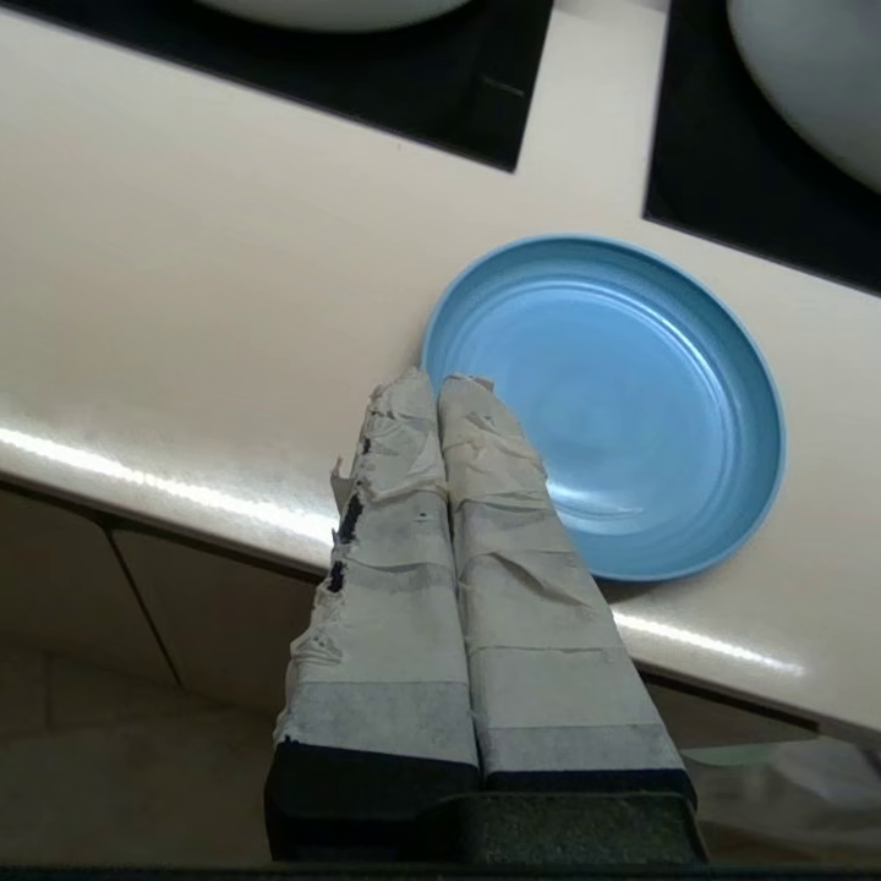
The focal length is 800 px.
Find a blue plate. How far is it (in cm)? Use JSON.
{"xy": [620, 362], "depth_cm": 44.0}
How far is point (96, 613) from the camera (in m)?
0.603
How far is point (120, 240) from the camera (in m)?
0.424
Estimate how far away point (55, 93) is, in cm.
45.4
